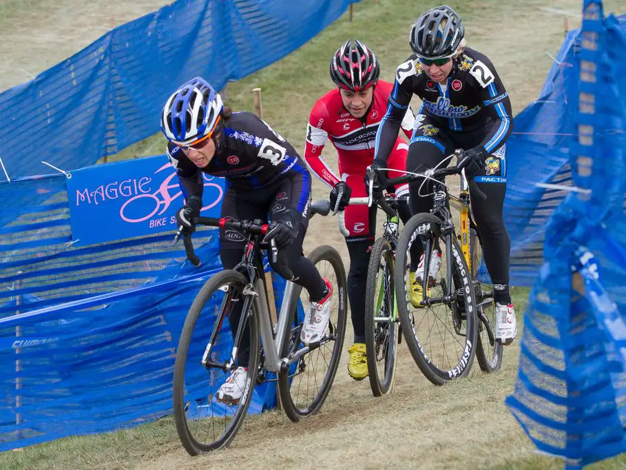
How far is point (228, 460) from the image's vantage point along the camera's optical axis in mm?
9653

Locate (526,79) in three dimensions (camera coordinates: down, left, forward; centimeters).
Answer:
(-281, -386, 3091)

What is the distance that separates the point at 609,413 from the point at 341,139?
7.08 m

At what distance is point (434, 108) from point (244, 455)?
378 cm

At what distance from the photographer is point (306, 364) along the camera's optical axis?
12.2m

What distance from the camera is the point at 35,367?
11.2 metres

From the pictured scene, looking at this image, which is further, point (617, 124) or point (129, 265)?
point (129, 265)

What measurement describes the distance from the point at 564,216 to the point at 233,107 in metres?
22.6

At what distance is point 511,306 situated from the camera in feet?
42.1

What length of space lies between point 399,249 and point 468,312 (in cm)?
143

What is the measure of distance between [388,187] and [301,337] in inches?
74.5

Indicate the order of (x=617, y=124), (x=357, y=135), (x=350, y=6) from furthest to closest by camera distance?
(x=350, y=6)
(x=357, y=135)
(x=617, y=124)

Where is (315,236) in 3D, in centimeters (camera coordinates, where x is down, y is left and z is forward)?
(1, -3, 2252)

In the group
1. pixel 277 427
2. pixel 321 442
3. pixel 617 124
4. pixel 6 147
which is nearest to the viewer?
pixel 617 124

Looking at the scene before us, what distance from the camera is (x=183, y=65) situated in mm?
25377

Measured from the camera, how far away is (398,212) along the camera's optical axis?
1368 cm

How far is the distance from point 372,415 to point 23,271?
15.0ft

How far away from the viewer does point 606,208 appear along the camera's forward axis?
22.3 feet

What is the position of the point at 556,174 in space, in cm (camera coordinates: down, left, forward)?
(-60, -243, 1709)

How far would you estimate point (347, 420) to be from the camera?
1127 cm

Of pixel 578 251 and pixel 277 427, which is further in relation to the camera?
pixel 277 427

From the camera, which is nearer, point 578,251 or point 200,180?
point 578,251

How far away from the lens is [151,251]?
15.2 m
